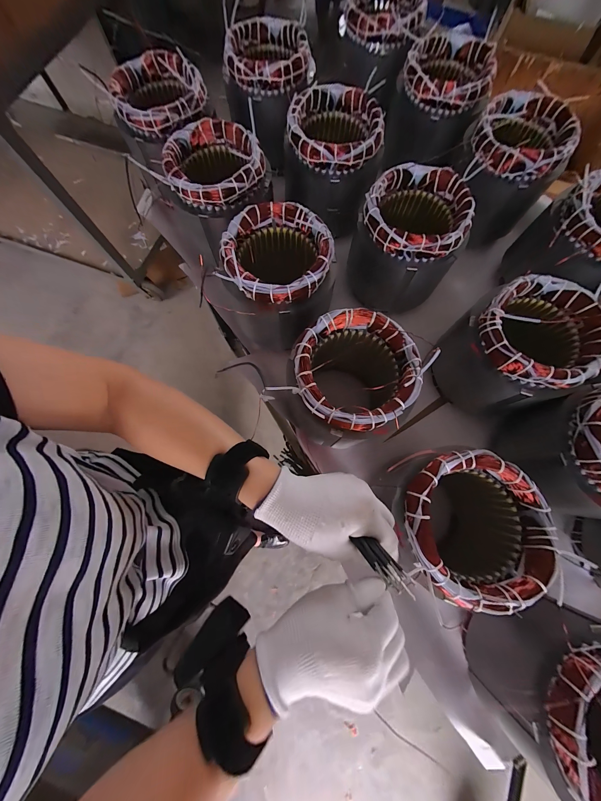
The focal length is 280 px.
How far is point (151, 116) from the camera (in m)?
0.400
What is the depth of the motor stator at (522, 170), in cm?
47.6
